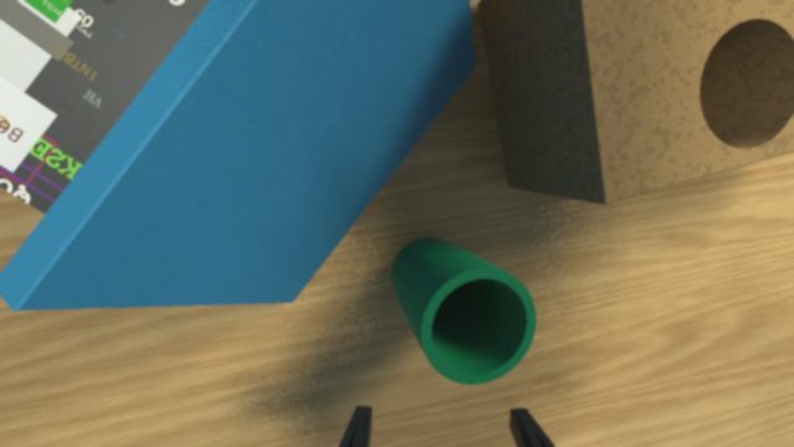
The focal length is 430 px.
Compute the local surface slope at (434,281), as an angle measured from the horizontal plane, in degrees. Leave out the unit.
89
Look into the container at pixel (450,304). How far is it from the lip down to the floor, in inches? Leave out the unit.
2.4
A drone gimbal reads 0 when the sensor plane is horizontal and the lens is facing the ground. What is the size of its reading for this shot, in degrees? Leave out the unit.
15
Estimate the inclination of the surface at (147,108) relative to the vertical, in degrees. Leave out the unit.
59
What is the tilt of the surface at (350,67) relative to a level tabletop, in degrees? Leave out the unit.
59
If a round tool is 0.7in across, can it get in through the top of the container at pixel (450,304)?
Yep.
